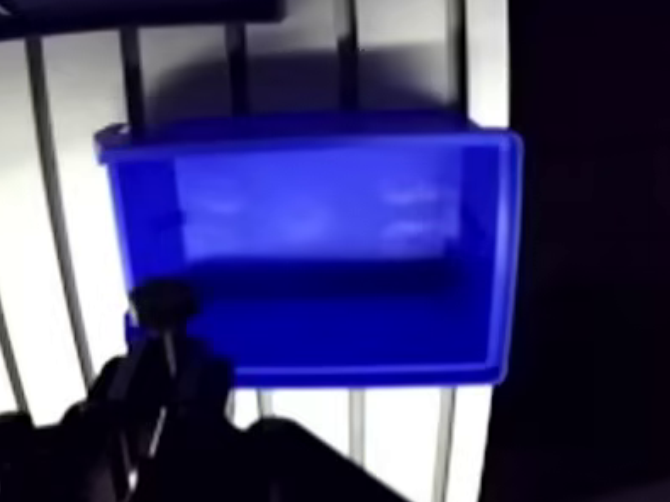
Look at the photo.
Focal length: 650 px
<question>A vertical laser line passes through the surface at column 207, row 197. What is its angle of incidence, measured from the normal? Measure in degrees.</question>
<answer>About 0 degrees.</answer>
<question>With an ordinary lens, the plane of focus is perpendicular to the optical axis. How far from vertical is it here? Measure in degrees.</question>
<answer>About 69 degrees.</answer>
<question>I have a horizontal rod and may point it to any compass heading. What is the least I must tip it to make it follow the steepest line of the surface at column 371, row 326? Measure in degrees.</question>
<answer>About 86 degrees.</answer>
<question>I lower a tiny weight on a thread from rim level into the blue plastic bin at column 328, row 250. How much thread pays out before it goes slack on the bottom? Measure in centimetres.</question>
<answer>About 7.4 centimeters.</answer>
